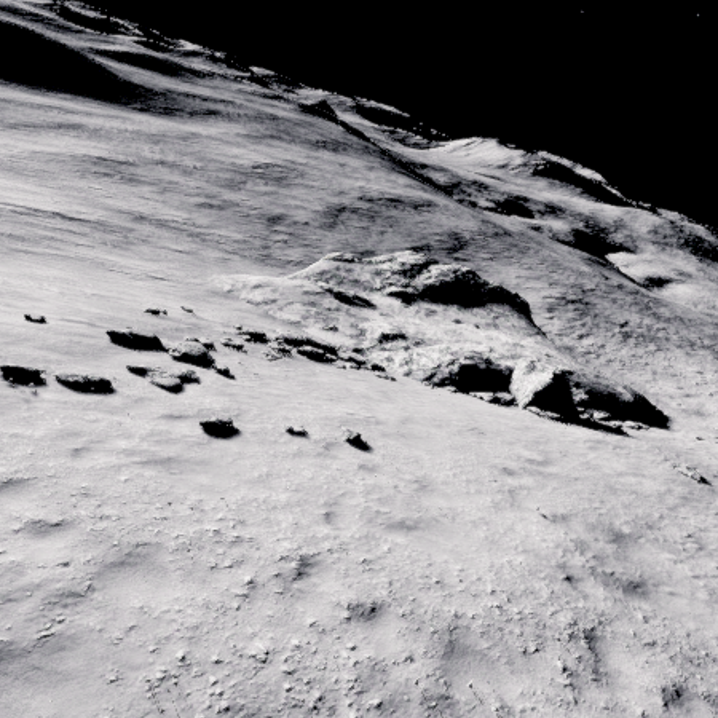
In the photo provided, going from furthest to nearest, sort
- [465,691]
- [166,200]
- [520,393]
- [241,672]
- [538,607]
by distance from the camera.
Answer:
[166,200]
[520,393]
[538,607]
[465,691]
[241,672]

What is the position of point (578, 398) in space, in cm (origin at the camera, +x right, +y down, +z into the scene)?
(1115, 202, 2601)

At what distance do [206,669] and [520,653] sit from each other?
3923 mm

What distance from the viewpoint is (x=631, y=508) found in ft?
39.4

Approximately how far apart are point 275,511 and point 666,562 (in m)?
7.65

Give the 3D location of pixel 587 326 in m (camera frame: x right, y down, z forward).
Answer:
(26.19, -3.68, 58.69)

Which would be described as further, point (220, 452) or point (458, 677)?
point (220, 452)

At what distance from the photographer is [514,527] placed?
9.62 meters

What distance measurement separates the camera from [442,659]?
6023 millimetres

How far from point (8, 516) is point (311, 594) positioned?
3.88m

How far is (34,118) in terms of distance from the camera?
7691cm

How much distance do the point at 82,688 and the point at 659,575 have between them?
9372mm

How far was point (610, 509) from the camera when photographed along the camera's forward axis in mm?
11658

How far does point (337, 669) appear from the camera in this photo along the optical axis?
5.47 m

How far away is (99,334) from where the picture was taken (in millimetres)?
15109

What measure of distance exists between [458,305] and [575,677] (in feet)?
121

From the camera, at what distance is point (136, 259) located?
30.3m

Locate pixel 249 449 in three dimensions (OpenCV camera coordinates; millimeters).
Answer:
(-2110, 1749, 9806)

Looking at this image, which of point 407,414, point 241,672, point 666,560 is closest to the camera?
point 241,672

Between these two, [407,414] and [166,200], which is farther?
[166,200]

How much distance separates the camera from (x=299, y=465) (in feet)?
31.9

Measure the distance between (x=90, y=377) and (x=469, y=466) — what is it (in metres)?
8.70

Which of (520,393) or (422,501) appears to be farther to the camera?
(520,393)
